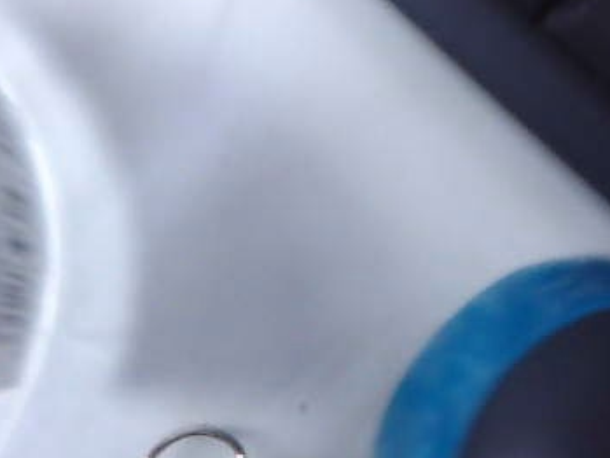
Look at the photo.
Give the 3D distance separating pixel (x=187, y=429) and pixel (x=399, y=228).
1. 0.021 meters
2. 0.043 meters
2.
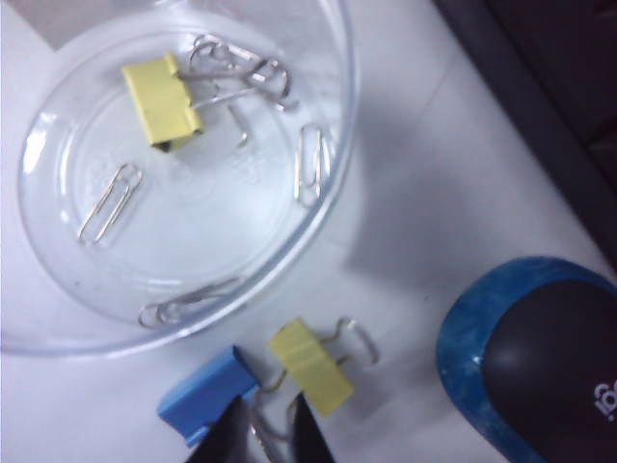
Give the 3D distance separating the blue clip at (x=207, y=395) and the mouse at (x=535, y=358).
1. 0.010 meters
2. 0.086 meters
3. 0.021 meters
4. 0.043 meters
2.
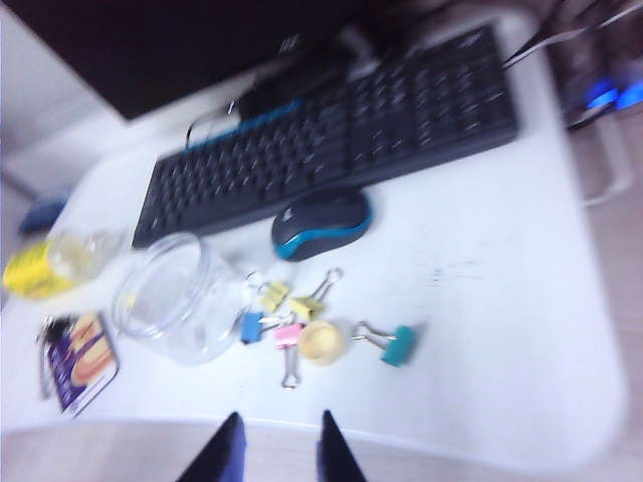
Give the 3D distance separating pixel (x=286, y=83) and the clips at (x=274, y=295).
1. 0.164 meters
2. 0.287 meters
2.
